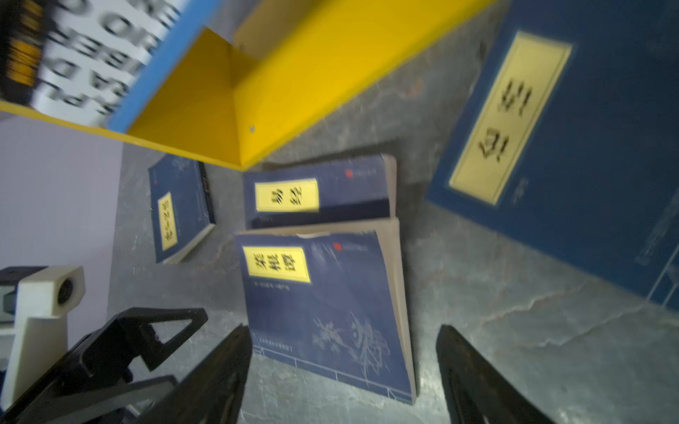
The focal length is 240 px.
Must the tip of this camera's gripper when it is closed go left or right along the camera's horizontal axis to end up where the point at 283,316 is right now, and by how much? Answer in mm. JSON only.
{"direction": "left", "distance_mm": 59}

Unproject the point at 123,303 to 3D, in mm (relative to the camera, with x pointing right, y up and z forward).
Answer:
(-494, -208, 535)

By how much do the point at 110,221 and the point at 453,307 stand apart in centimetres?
84.6

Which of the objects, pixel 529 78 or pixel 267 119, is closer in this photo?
pixel 529 78

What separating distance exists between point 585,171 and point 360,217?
0.477 feet

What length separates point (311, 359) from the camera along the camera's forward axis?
0.227 m

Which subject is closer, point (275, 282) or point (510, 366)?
point (510, 366)

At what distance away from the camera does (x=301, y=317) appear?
226 millimetres

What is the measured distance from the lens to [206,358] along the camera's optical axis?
78 mm

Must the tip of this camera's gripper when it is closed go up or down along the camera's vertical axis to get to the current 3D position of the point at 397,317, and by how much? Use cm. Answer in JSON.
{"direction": "down", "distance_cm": 2.4}

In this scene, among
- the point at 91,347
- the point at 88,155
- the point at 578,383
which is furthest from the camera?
the point at 88,155

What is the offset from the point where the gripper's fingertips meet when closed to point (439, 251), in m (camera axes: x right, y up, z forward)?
(0.076, 0.017, 0.090)

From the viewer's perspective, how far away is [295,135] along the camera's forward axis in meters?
0.282

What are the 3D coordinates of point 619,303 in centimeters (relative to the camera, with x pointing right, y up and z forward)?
(15.2, -5.1, 13.1)

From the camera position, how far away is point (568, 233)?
135 millimetres

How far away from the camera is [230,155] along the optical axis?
0.306 meters

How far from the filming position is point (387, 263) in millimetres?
162

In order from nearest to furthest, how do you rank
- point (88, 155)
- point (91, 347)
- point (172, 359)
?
point (91, 347), point (172, 359), point (88, 155)

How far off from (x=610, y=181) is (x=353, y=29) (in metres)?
0.229

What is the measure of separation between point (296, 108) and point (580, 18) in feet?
0.755

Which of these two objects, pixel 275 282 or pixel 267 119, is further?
pixel 267 119

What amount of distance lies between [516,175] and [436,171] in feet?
0.150

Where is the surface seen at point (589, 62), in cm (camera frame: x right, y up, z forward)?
(13.7, 7.4, 13.2)

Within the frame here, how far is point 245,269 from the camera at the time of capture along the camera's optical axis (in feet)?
0.873

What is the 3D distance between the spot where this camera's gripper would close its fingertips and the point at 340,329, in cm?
11.8

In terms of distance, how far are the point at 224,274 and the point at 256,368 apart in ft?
0.405

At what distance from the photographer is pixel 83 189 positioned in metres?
0.613
